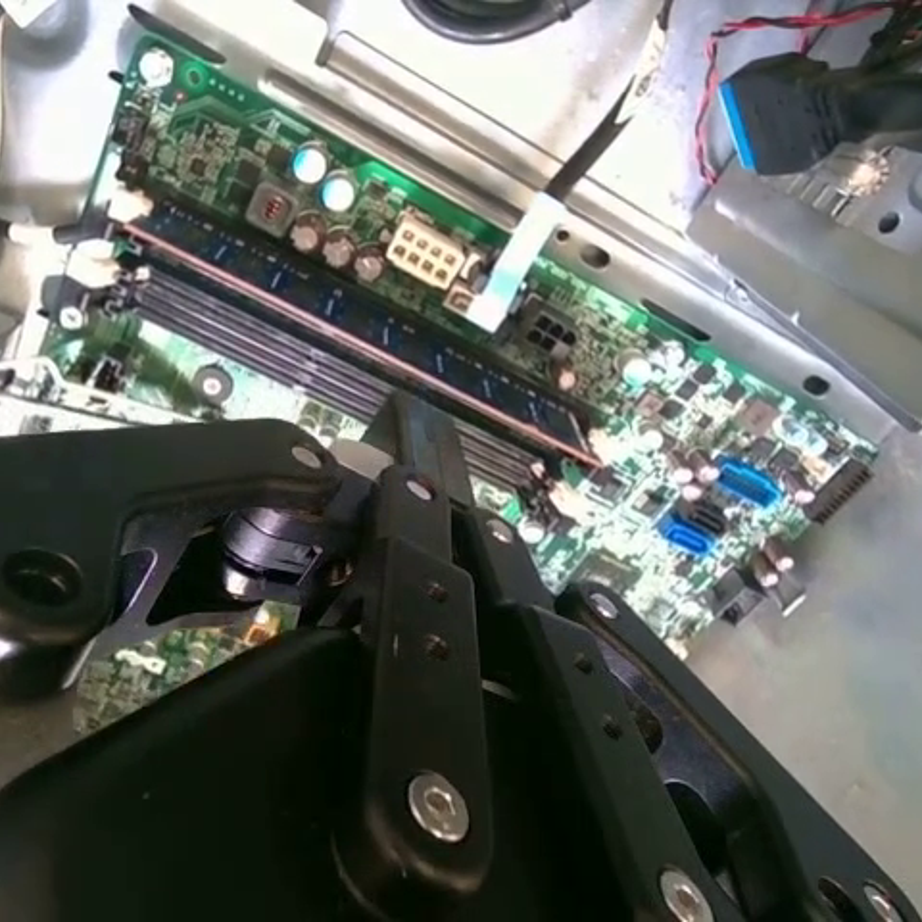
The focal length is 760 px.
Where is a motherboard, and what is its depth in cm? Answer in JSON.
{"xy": [292, 283], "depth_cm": 19.2}
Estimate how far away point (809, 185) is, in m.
0.161
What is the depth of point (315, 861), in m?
0.061
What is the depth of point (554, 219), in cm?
18.7
